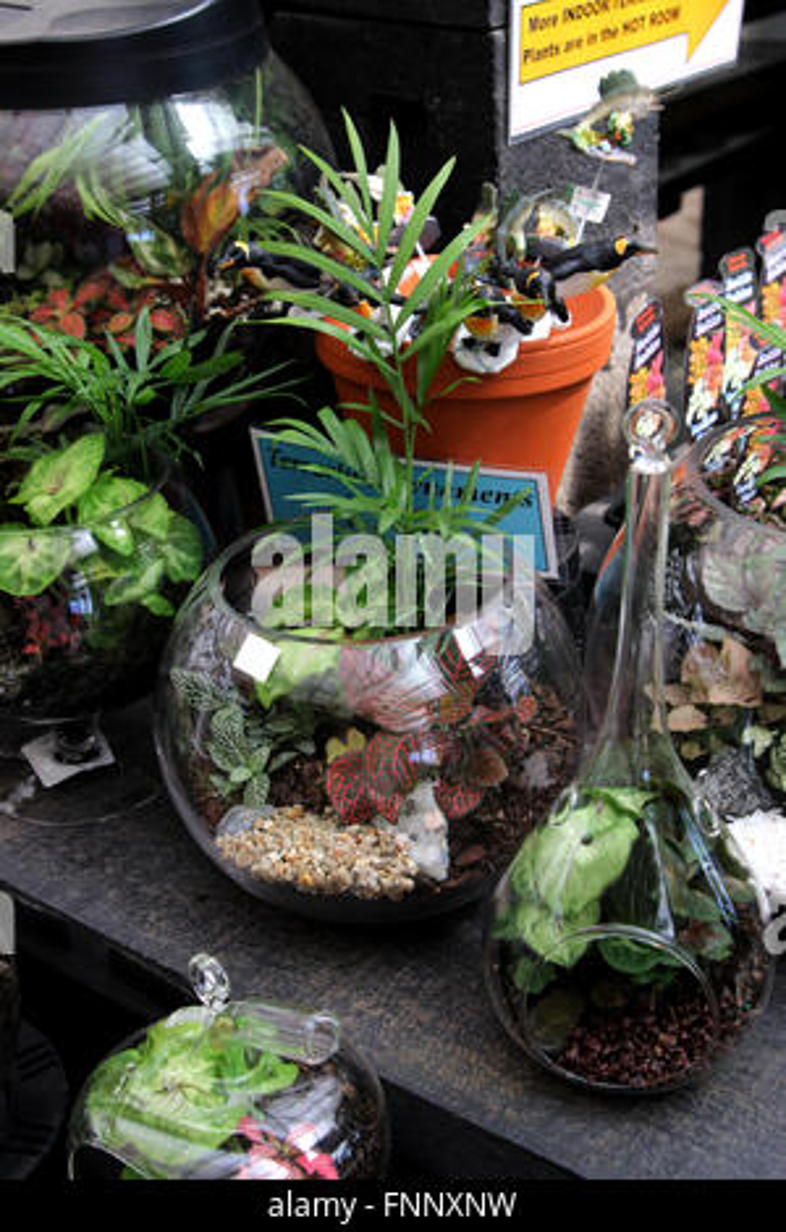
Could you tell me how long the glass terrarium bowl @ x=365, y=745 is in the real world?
approximately 198 mm
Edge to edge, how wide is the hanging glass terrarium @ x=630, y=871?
approximately 102 mm
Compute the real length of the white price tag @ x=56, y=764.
approximately 48 mm
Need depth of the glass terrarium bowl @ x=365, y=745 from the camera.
approximately 938 mm
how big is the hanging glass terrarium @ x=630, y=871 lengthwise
approximately 296 mm
